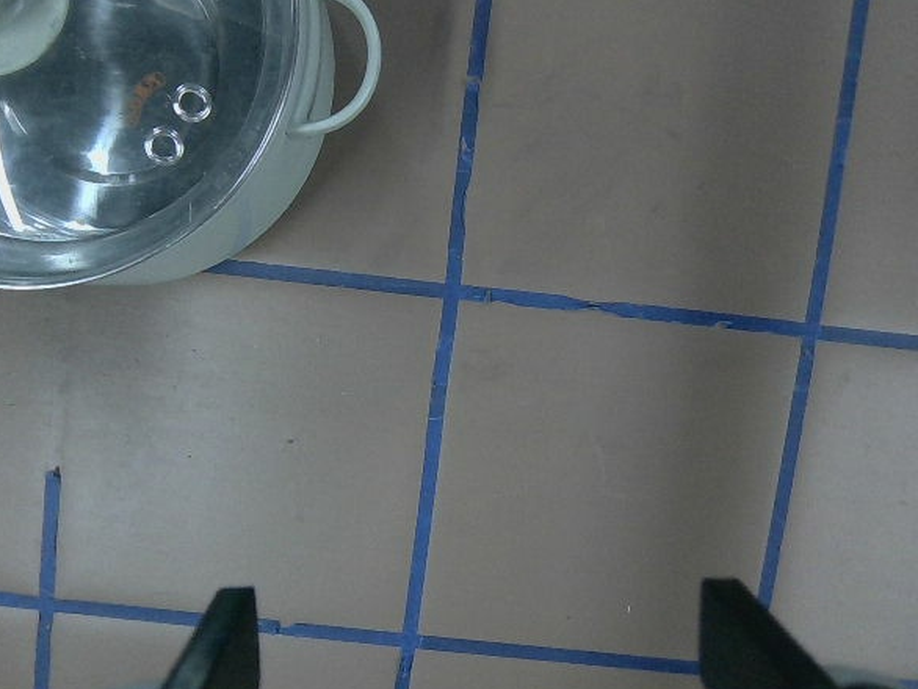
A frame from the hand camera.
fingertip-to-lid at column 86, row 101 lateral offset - Left by 0.172 m.
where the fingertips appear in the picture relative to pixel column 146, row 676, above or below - Above.
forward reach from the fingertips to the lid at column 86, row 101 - 0.205 m.
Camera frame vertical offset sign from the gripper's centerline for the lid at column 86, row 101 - Up.
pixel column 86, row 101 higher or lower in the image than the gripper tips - Higher.
